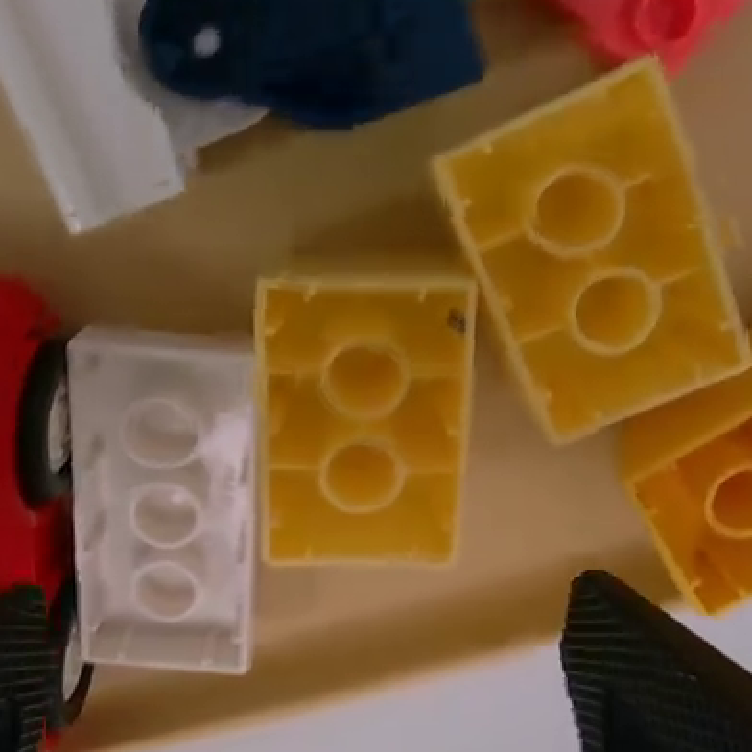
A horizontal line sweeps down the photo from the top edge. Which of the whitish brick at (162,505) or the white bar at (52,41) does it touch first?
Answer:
The white bar
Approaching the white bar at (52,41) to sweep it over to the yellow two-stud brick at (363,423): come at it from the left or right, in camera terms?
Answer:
Left
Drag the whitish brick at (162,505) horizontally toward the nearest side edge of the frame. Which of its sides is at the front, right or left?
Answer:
Left
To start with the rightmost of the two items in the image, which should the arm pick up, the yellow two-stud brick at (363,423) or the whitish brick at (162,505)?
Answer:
The yellow two-stud brick
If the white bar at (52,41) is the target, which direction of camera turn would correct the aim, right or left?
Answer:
Left
